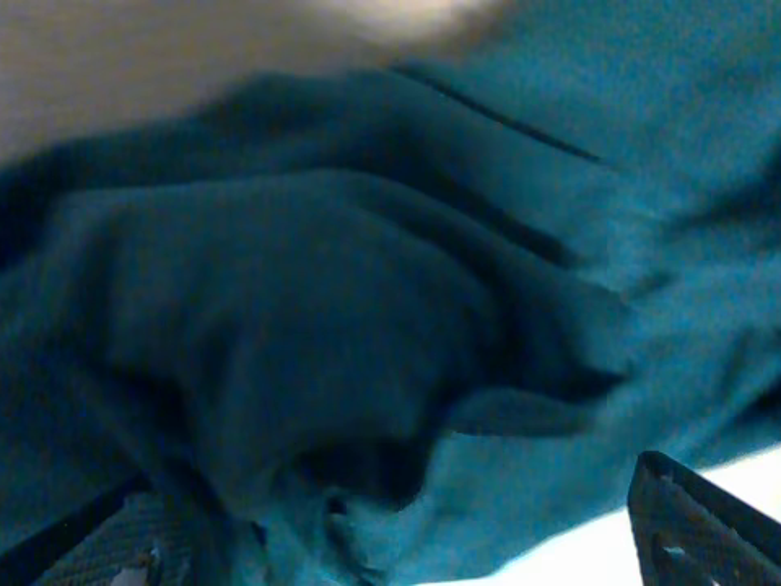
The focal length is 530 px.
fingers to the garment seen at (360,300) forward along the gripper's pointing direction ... 5 centimetres.
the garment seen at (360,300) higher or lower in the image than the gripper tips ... Higher.
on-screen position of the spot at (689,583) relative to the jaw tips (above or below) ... Below.
